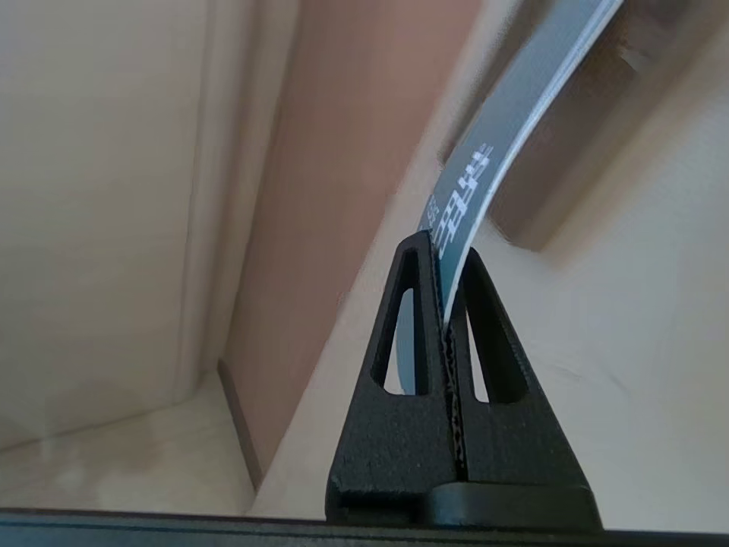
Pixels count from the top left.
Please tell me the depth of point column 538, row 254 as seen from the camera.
10 inches
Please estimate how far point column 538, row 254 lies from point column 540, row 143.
2 inches
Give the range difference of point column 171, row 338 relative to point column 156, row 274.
5 inches
